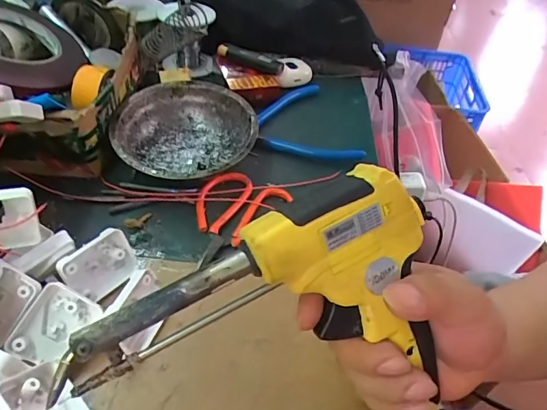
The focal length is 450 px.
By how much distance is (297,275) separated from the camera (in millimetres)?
212

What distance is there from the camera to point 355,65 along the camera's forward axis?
0.550m

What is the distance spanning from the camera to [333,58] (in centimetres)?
54.8

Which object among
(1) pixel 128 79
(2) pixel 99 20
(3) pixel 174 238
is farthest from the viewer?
(2) pixel 99 20

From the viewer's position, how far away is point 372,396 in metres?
0.246

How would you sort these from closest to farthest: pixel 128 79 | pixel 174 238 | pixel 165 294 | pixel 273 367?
pixel 165 294 < pixel 273 367 < pixel 174 238 < pixel 128 79

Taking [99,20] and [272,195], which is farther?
[99,20]

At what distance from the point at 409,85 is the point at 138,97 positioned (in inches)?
14.19

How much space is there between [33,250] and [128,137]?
149 millimetres

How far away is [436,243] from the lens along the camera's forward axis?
51.3 centimetres

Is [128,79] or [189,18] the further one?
[189,18]

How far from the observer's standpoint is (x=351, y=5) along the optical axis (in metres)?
0.571

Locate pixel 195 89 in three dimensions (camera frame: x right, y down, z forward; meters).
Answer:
(-0.078, -0.115, 0.445)

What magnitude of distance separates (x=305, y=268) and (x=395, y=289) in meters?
0.045

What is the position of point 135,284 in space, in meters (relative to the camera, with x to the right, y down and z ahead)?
(-0.090, 0.052, 0.294)

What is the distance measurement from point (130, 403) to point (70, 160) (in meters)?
0.218

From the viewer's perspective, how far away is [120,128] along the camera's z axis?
1.334 ft

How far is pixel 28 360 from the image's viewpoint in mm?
275

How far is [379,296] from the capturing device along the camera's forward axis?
0.749ft

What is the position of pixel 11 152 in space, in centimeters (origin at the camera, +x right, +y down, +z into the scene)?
(-22.4, -4.5, 38.7)

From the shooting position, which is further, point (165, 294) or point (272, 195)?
point (272, 195)

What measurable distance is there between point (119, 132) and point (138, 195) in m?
0.061

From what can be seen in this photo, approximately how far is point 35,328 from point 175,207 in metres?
0.145
